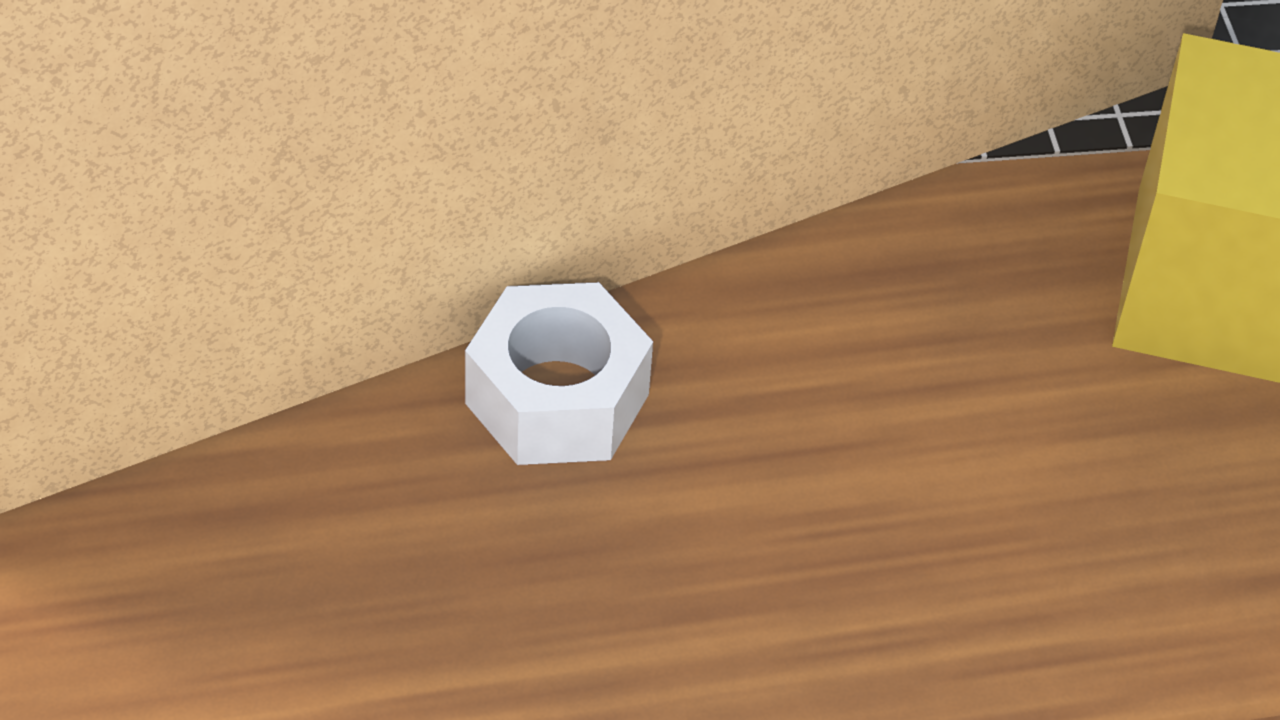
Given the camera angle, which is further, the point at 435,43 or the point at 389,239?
the point at 389,239

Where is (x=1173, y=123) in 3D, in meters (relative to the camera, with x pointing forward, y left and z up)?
(0.530, -0.106, 0.047)

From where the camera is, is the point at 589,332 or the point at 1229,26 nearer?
the point at 589,332

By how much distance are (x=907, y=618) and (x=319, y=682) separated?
11.2 centimetres

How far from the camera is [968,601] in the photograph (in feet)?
1.676

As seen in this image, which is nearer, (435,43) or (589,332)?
(435,43)

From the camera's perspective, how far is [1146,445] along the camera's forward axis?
0.537 m

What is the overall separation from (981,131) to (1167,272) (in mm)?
64

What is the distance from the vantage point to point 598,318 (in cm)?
52.9

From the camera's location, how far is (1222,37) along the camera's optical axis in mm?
613

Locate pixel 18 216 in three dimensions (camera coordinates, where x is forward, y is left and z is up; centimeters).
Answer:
(45.6, 10.6, 2.5)

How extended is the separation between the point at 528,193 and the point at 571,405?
0.138 ft

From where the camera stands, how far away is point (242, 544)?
20.11 inches

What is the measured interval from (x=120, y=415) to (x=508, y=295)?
80mm

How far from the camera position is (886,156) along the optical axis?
568 millimetres

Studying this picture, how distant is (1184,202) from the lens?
51.8cm

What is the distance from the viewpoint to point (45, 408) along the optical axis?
0.495 m
